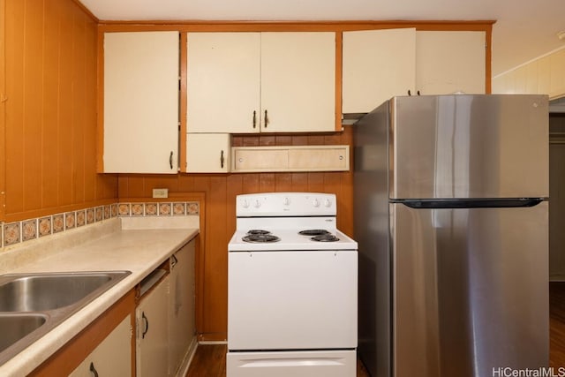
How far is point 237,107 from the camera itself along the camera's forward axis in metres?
2.05

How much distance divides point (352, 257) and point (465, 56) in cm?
154

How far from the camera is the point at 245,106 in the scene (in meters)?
2.05

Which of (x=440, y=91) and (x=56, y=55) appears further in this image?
(x=440, y=91)

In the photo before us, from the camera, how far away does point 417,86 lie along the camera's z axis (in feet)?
6.71

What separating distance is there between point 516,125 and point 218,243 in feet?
6.54

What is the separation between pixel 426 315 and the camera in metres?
1.56

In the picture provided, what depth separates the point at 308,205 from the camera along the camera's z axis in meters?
2.22

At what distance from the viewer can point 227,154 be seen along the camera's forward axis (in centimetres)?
209

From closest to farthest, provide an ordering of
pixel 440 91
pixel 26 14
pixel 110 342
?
1. pixel 110 342
2. pixel 26 14
3. pixel 440 91

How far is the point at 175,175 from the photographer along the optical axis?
2.39m

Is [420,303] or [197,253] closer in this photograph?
[420,303]

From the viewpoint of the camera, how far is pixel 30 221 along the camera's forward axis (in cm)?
146

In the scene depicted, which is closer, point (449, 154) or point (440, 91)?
point (449, 154)

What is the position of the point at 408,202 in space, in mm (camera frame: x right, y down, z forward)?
(633, 71, 1559)

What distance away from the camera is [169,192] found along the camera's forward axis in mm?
2379

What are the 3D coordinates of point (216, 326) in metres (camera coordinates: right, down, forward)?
(-0.51, 1.07, 2.40)

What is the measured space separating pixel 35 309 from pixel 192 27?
70.7 inches

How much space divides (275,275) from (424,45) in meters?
1.77

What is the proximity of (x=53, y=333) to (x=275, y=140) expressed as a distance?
5.96 feet

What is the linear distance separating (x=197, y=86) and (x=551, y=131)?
4.46 metres

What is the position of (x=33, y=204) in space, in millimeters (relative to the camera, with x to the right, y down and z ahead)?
(-1180, 75, 1466)

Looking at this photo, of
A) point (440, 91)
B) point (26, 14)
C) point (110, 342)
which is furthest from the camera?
point (440, 91)
